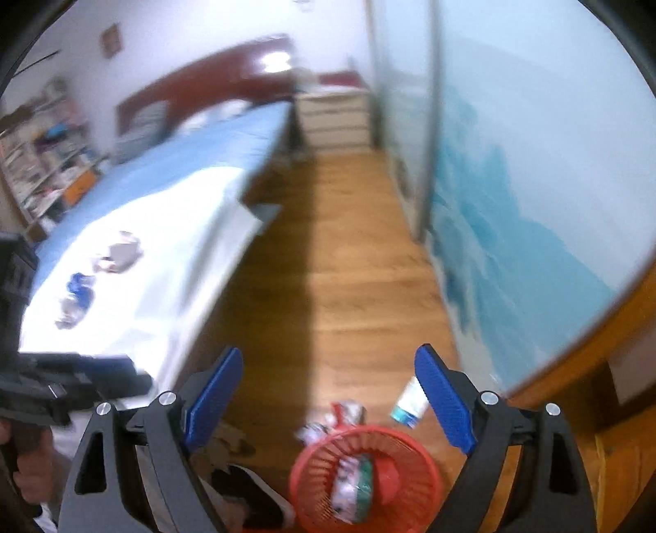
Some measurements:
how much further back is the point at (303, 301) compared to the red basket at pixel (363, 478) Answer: 46.8 cm
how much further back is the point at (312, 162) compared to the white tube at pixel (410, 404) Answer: 111.5 cm
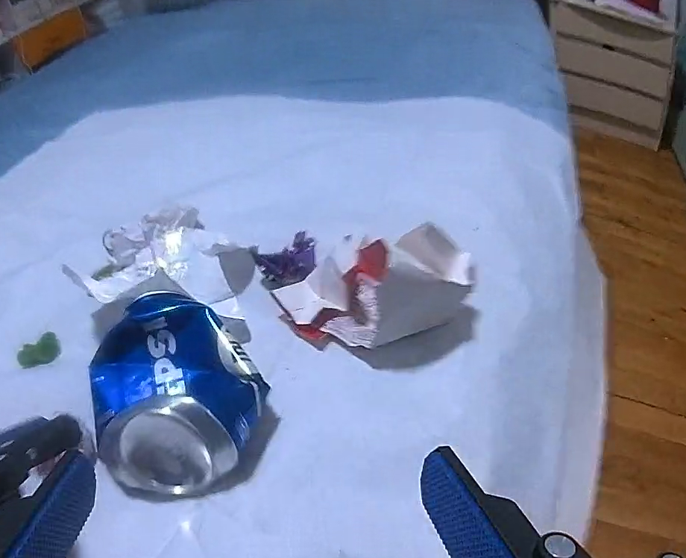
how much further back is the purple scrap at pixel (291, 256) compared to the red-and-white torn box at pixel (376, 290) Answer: 8.4 cm
